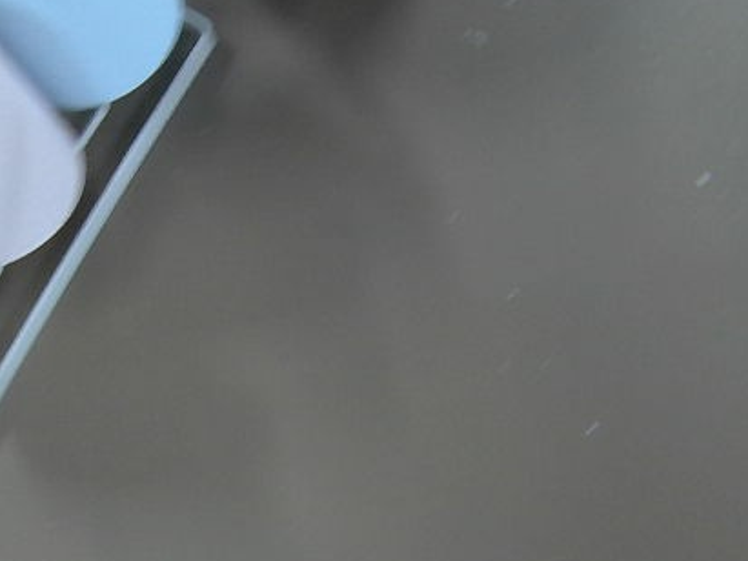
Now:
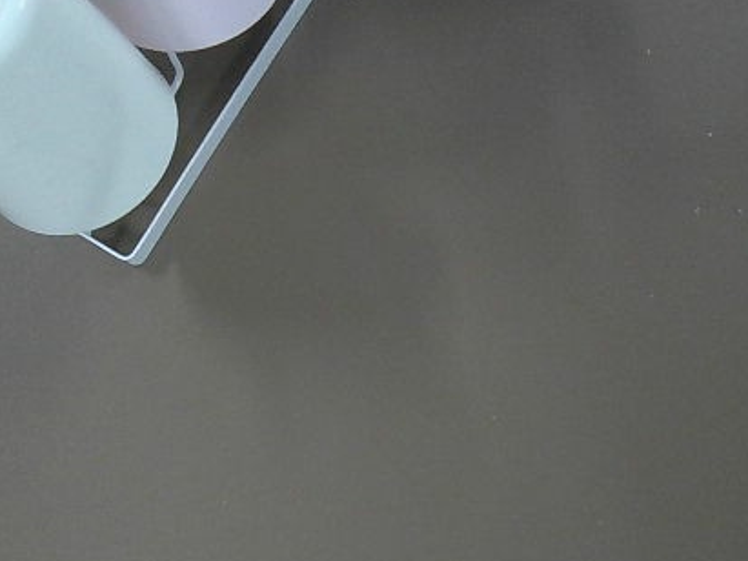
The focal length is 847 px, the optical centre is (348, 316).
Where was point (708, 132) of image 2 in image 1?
[511, 290]
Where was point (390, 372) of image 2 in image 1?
[221, 536]
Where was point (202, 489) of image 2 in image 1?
out of view
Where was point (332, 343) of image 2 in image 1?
[164, 510]
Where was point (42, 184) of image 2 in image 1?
out of view
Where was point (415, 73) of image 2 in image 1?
[237, 242]
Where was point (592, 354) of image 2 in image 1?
[412, 508]
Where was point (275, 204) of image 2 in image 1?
[105, 375]
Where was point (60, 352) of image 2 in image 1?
out of view
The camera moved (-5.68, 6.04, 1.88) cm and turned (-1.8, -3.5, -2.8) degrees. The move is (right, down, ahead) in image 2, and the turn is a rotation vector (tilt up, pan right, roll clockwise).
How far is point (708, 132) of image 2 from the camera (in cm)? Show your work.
Same point in image 1: (511, 290)
Lens distortion: small
With the camera's turn undone = (511, 290) rotated by (1.8, 3.5, 2.8) degrees = (567, 272)
Disparity in x = 567 - 708 = -141 px
Pixels from centre = 567 - 348 = 219 px
Depth = (focal length * move right - pixels from centre * move ahead) / disparity = (847 * (-5.68) - 219 * 1.88) / (-141) = (-4810.96 - 411.72) / (-141) = -5222.68 / (-141) = 37.0 cm
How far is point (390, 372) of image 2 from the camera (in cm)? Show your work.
Same point in image 1: (221, 536)
Lens distortion: small
With the camera's turn undone = (221, 536) rotated by (1.8, 3.5, 2.8) degrees = (264, 501)
Disparity in y = 501 - 372 = 129 px
Pixels from centre = 501 - 316 = 185 px
Depth = (focal length * move down - pixels from centre * move ahead) / disparity = (847 * 6.04 - 185 * 1.88) / 129 = (5115.88 - 347.8) / 129 = 4768.08 / 129 = 37.0 cm
